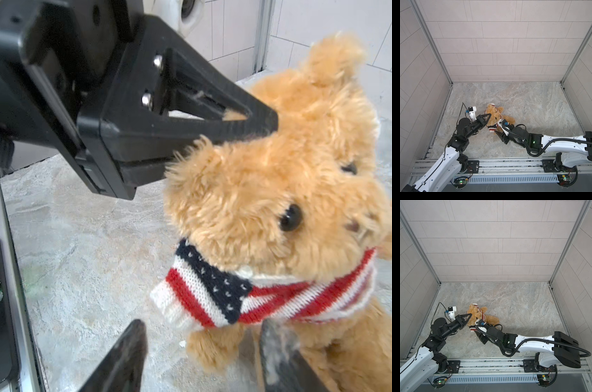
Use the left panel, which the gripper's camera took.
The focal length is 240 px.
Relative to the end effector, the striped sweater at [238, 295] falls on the right.
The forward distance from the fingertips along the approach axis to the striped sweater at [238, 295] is 3 cm.
